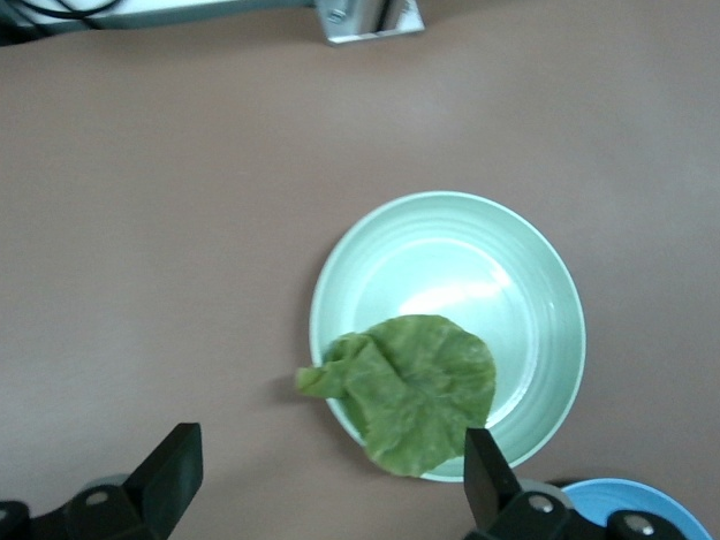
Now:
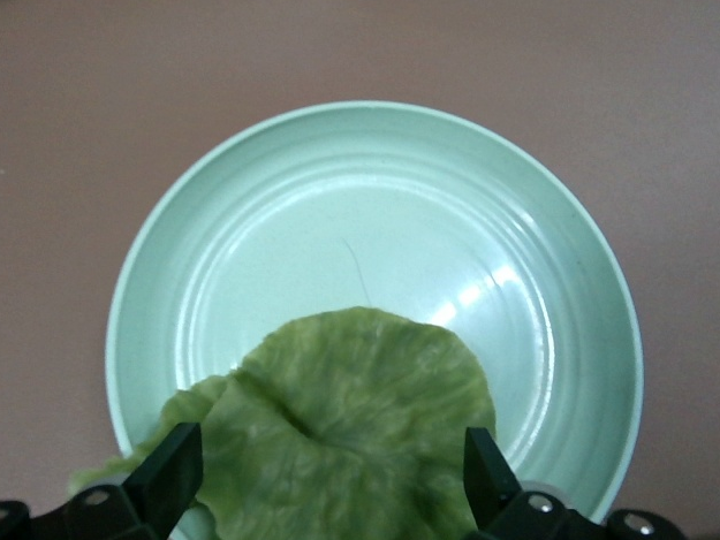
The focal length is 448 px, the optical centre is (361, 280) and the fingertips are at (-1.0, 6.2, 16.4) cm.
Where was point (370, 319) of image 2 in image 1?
[442, 323]
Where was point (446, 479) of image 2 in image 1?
[461, 417]
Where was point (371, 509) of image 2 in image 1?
[425, 421]
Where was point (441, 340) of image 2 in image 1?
[478, 345]
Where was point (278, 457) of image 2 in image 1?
[388, 385]
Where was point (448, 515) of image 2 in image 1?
[461, 433]
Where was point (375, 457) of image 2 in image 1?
[430, 397]
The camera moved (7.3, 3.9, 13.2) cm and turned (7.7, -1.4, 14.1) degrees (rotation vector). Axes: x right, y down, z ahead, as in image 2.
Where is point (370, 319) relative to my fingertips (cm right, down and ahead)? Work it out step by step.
Match in image 1: (442, 323)
Lens distortion: small
Corrected for the turn = (442, 323) rotated by (-7.7, 1.4, -14.1) degrees = (471, 362)
Parallax in x = 471 − 370 = 101 px
Pixels from centre = 471 − 361 = 110 px
Depth = (focal length × move right − pixels from centre × move ahead) / parallax = (448 × 7.3 − 110 × 13.2) / 101 = (3270.4 − 1452) / 101 = 1818.4 / 101 = 18.0 cm
Right of the camera = (x − centre x) × depth / focal length = (370 − 361) × 18.0 / 448 = 0.4 cm
Down from the camera = (y − centre y) × depth / focal length = (319 − 280) × 18.0 / 448 = 1.6 cm
Offset = (right, down, depth) − fingertips = (0.4, 1.6, 18.0) − (-1.0, 6.2, 16.4) = (1.4, -4.6, 1.6) cm
Would closing now pinch that exact spot? no
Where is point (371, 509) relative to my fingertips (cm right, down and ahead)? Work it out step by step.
Match in image 1: (425, 421)
Lens distortion: small
Corrected for the turn = (425, 421) rotated by (-7.7, 1.4, -14.1) degrees = (482, 468)
Parallax in x = 482 − 371 = 111 px
Pixels from centre = 482 − 361 = 121 px
Depth = (focal length × move right − pixels from centre × move ahead) / parallax = (448 × 7.3 − 121 × 13.2) / 111 = (3270.4 − 1597.2) / 111 = 1673.2 / 111 = 15.1 cm
Right of the camera = (x − centre x) × depth / focal length = (371 − 361) × 15.1 / 448 = 0.3 cm
Down from the camera = (y − centre y) × depth / focal length = (509 − 280) × 15.1 / 448 = 7.7 cm
Offset = (right, down, depth) − fingertips = (0.3, 7.7, 15.1) − (-1.0, 6.2, 16.4) = (1.3, 1.5, -1.3) cm
Would closing now pinch that exact spot? maybe
